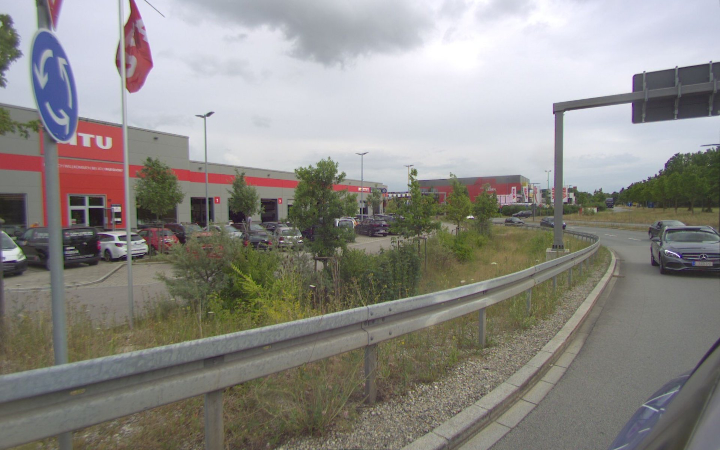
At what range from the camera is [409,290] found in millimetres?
18270

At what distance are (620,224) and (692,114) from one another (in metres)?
34.9

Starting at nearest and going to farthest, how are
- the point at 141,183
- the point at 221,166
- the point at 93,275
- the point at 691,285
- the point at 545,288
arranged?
the point at 545,288
the point at 691,285
the point at 93,275
the point at 141,183
the point at 221,166

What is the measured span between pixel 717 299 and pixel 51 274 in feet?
69.3

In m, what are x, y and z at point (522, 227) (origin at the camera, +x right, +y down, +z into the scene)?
(23.29, 0.89, 51.80)

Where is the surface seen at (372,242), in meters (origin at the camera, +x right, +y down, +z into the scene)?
(1.29, 1.61, 28.24)

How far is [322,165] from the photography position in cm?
1346

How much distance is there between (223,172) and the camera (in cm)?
4037

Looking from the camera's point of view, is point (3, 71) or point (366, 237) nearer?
point (3, 71)

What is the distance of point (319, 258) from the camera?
43.9 ft

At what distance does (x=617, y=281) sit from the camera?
953cm

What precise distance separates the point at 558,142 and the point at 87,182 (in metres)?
31.5

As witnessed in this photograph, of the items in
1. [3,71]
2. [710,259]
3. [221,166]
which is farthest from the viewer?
[221,166]

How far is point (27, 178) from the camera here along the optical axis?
81.8ft

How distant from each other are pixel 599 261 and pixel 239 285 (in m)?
13.5

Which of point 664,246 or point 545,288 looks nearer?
point 545,288

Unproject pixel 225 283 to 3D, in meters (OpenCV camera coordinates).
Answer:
(-3.05, 1.42, 8.79)

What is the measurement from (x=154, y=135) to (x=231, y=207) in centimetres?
1325

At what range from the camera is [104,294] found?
40.0 feet

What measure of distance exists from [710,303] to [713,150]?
2905 inches

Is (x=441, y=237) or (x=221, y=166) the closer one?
(x=441, y=237)

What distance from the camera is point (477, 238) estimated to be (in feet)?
110

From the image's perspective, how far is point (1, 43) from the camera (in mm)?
1802
